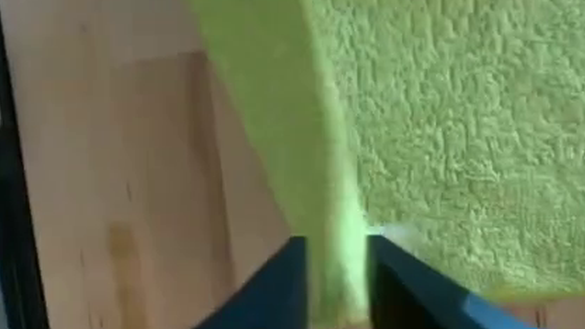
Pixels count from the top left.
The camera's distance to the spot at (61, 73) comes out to 20.5 cm.
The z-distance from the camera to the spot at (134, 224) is 20.4 cm.
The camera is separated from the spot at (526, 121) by 17.8 cm.
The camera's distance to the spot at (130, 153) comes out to 20.2 cm.
